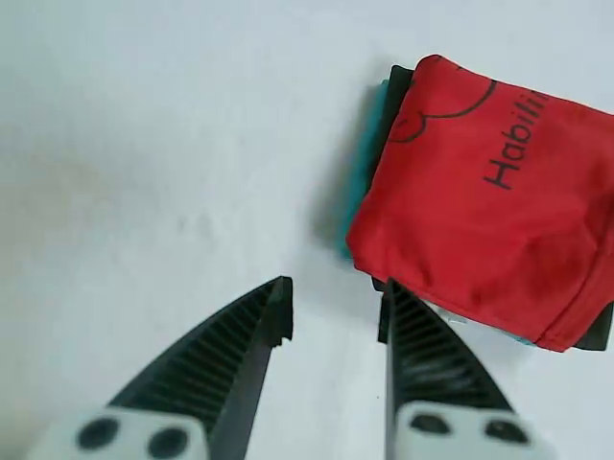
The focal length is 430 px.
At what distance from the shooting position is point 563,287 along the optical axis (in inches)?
9.67

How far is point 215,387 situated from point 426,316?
0.057 m

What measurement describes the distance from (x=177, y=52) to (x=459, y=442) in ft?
0.993

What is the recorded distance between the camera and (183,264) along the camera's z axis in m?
0.278

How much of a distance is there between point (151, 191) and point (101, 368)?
11.3cm

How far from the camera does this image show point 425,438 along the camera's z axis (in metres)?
0.072

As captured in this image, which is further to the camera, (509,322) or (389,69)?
(389,69)

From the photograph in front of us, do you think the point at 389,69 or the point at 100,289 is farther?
the point at 389,69

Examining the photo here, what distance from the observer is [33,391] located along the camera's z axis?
252mm

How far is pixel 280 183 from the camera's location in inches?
11.71

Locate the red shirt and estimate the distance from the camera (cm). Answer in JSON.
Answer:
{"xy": [480, 191], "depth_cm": 25.5}

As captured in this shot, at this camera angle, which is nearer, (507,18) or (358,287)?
(358,287)

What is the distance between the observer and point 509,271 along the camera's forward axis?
25.1cm

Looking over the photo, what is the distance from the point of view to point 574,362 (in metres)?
0.312

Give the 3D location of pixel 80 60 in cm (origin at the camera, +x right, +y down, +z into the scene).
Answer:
(-15.7, -11.3, 28.8)

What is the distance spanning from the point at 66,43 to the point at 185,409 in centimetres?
29.7

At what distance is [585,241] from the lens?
0.248 m

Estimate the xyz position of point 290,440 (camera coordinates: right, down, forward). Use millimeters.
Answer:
(-16, 131, 271)
